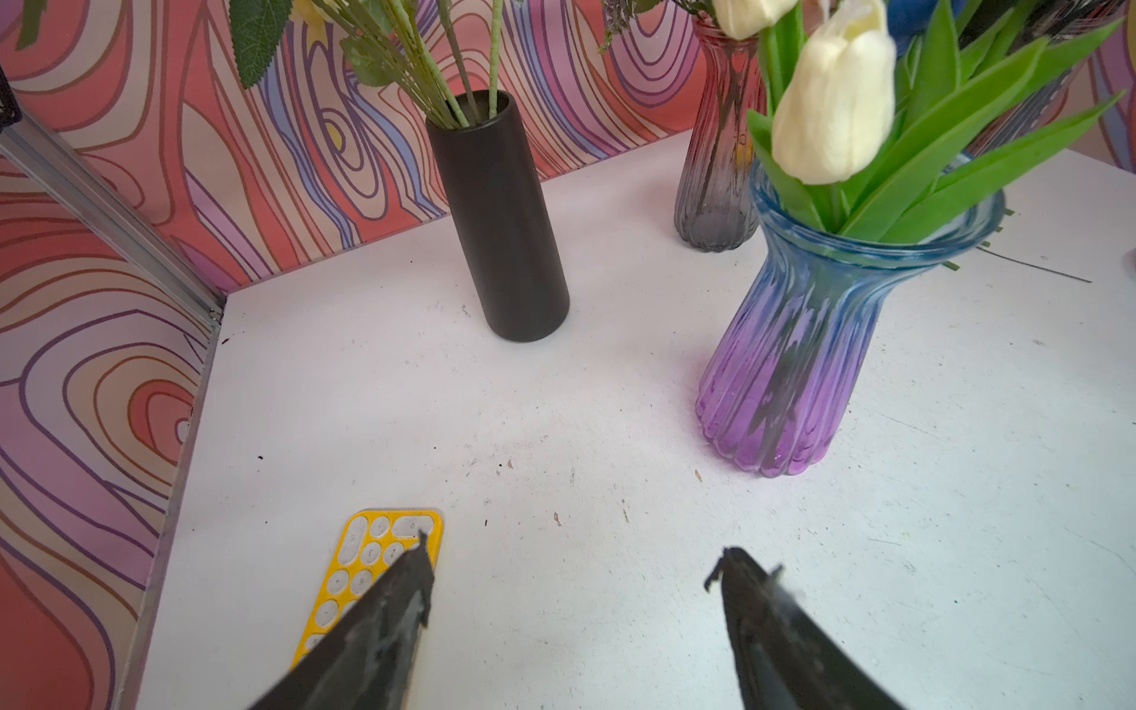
object width the black vase	7.9cm
the black vase major axis length	20.2cm
